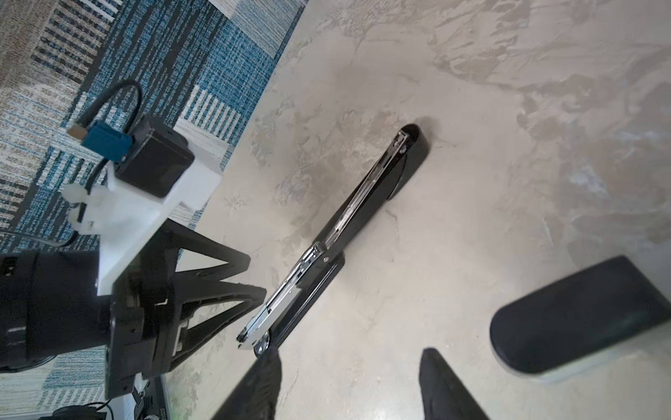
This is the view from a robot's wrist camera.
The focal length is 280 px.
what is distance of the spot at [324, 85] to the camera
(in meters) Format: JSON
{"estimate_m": 0.430}
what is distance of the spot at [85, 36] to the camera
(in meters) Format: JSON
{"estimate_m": 0.482}
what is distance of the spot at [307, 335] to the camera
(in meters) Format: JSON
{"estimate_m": 0.292}
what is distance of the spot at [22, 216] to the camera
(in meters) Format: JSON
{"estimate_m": 0.512}
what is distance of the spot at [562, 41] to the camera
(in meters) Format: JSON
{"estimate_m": 0.207}
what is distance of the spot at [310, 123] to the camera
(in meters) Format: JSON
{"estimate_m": 0.422}
